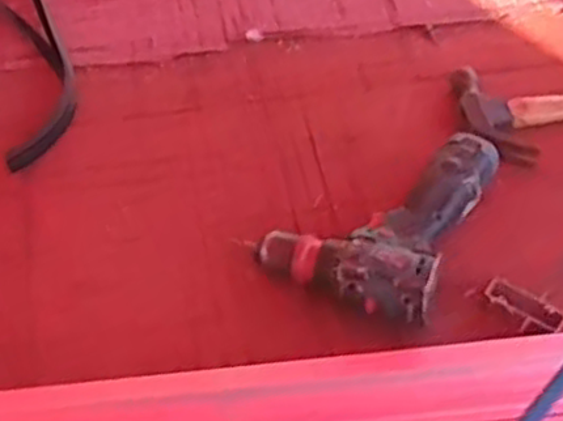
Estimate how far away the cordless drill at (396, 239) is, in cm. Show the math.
Edges: (461, 131), (371, 315)
Physical size ~ 18.3 cm
Size in pixels = sqrt((461 - 371)**2 + (315 - 131)**2) = 205 px
Focal length ~ 890 px
Distance from the camera = focal length * physical size / size in pixels = 890 * 18.3 / 205 = 79.4 cm
